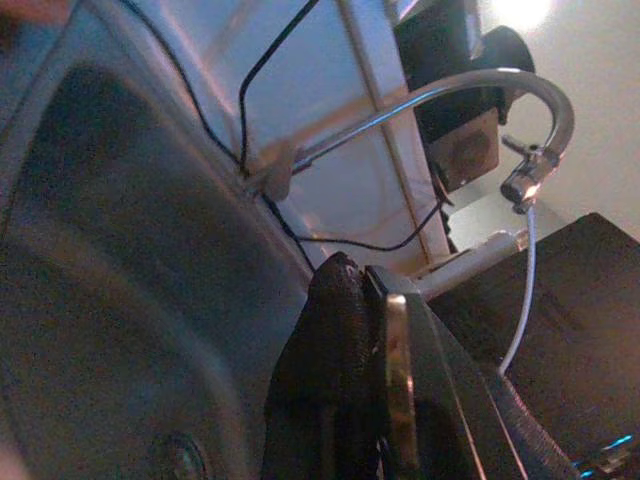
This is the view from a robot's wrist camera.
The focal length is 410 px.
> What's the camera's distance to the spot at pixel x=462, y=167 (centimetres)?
Roughly 65.3 cm.
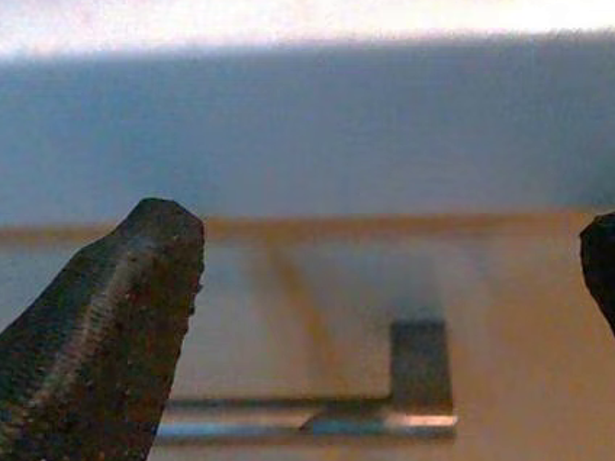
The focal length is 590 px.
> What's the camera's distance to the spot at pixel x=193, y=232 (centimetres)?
Roughly 9.0 cm.
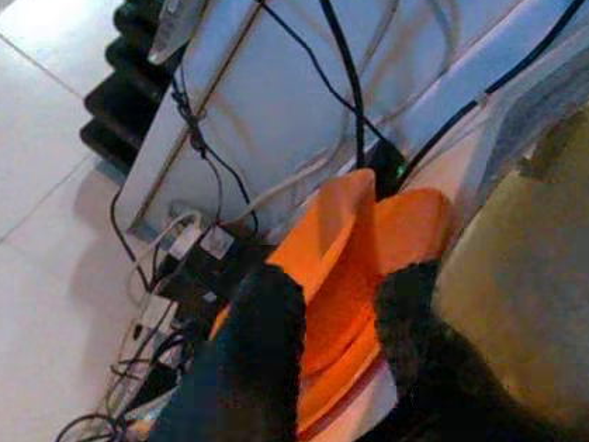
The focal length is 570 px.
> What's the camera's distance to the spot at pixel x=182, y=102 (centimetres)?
Roughly 57.5 cm.
